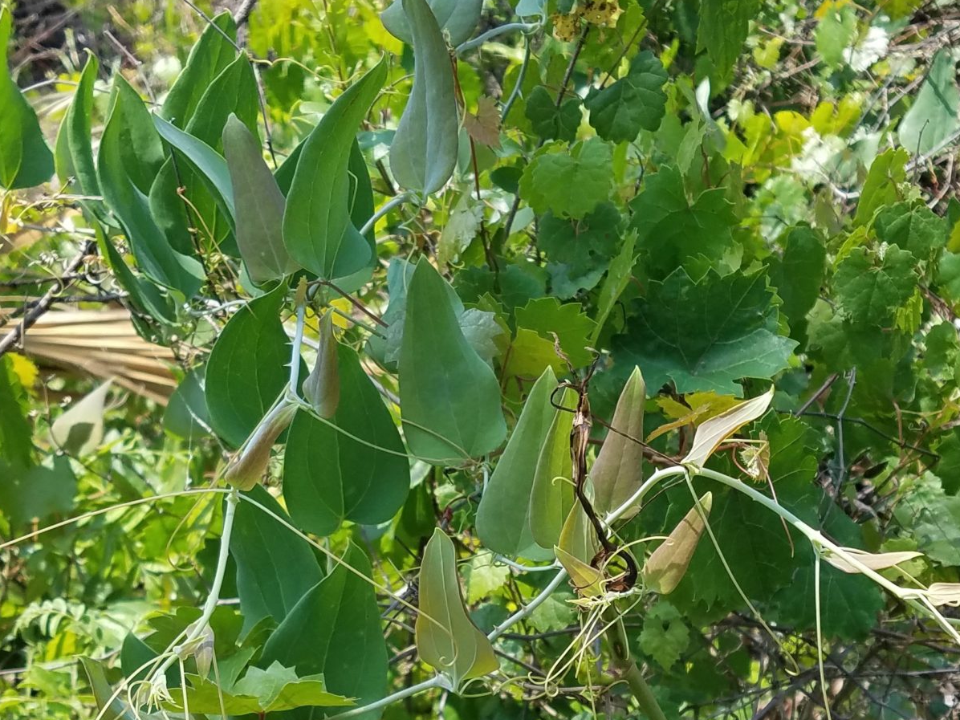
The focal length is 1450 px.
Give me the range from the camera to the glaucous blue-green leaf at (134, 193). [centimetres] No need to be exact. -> The camera is 52cm from the glaucous blue-green leaf at (134, 193).
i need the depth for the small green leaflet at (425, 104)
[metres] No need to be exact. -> The small green leaflet at (425, 104) sits about 0.49m away.
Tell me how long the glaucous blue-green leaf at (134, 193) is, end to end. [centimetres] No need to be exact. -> My estimate is 8cm.
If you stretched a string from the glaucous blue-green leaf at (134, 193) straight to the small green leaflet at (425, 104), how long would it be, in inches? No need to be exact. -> It comes to 4in.
